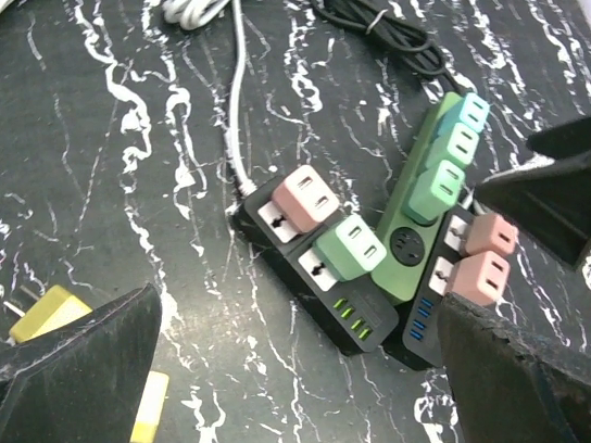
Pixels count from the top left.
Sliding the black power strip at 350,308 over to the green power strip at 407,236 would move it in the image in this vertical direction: up.
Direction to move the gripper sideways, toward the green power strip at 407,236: right.
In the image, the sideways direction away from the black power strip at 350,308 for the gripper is left.
